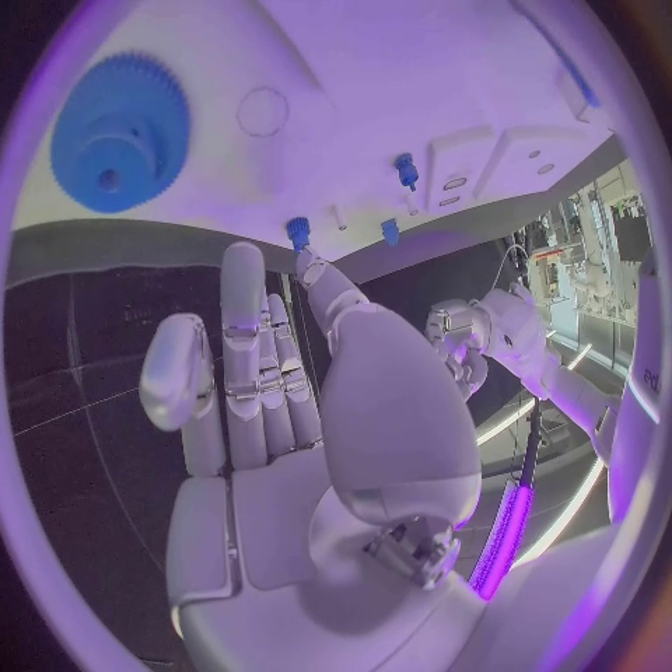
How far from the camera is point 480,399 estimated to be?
1.090 m

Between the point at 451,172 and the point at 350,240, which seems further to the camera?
the point at 350,240

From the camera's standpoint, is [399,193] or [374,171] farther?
[399,193]

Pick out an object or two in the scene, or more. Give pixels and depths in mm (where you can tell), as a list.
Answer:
- small blue peg (298, 231): 164 mm
- gear (119, 133)

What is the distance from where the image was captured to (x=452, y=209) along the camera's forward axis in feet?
0.678

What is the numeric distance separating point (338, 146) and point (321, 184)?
36 mm

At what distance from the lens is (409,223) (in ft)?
0.813

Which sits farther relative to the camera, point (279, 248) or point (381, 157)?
point (279, 248)

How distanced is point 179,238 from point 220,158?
3.26 inches

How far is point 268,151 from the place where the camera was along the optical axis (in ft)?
0.276

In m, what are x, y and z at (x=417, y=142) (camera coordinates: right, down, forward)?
(0.063, -0.110, 0.098)

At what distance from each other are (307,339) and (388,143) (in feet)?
2.963

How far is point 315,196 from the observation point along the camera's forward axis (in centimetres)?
14.3

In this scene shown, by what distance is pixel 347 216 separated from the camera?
19.2 centimetres

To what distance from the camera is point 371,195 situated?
0.526 ft

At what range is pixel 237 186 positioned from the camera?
0.101 m

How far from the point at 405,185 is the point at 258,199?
11.3cm

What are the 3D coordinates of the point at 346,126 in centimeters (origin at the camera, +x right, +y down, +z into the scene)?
(1.0, -9.5, 8.2)
